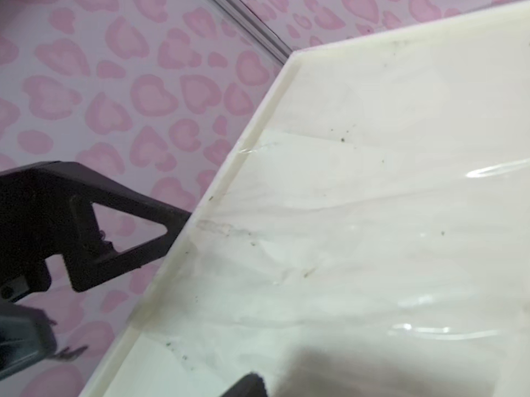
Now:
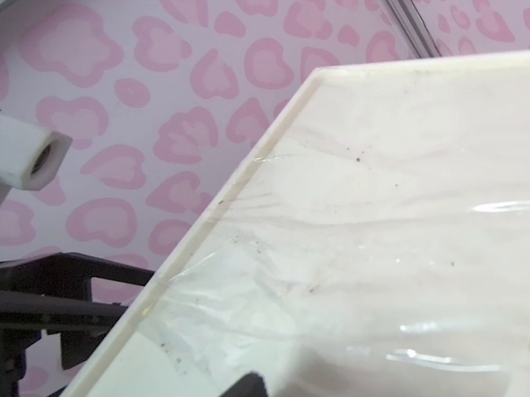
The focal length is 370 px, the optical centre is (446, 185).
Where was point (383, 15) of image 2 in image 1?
[242, 38]
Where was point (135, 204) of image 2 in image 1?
hidden
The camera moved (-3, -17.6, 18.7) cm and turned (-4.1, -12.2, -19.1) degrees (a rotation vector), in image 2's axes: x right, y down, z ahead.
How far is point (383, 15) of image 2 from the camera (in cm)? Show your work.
Match in image 1: (242, 38)
Lens distortion: small, but non-square pixels can throw off triangulation
Depth ≈ 64.2 cm
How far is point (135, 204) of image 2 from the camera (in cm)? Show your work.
Match in image 1: hidden, so can't triangulate
Depth ≈ 52.0 cm
